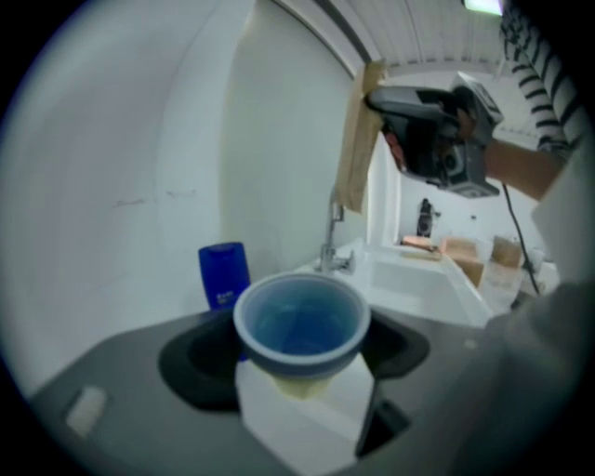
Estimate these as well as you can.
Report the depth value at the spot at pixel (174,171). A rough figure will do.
15 centimetres
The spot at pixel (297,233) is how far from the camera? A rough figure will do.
60 centimetres
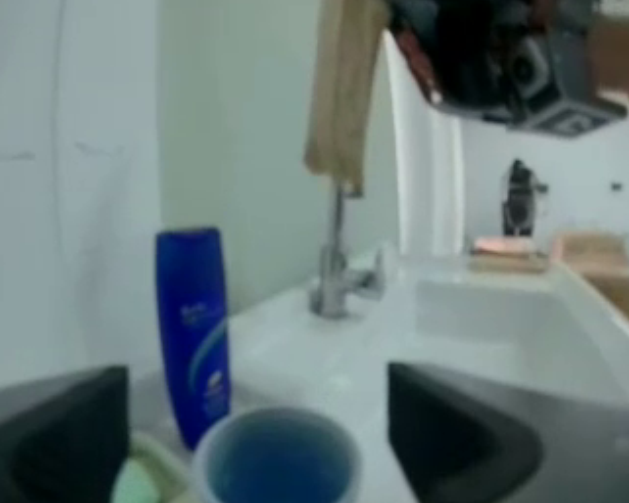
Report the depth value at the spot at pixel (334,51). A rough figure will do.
14 centimetres
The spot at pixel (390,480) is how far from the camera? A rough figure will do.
23 centimetres
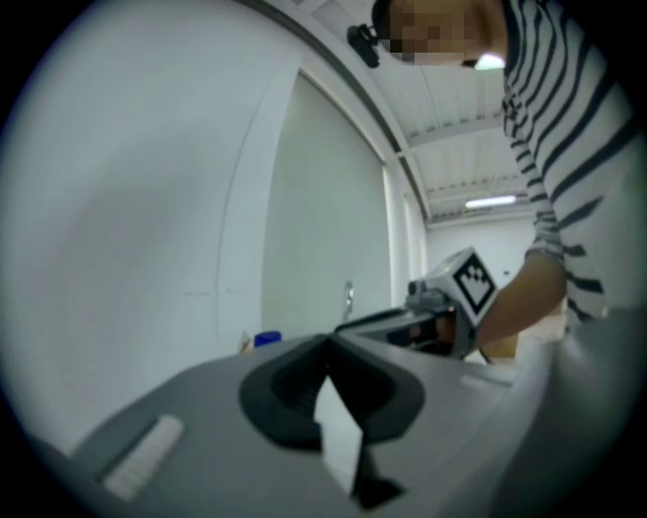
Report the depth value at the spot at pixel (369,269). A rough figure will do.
114 centimetres
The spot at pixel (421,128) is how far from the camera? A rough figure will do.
140 centimetres
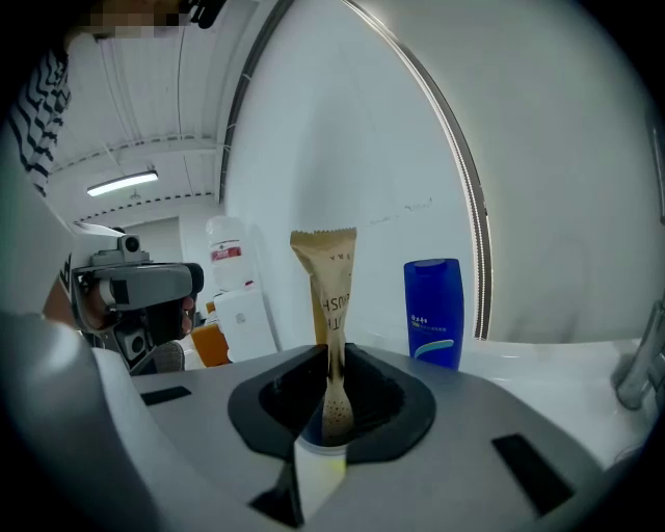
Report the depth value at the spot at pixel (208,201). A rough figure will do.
288 centimetres
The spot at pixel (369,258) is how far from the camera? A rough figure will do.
28 centimetres
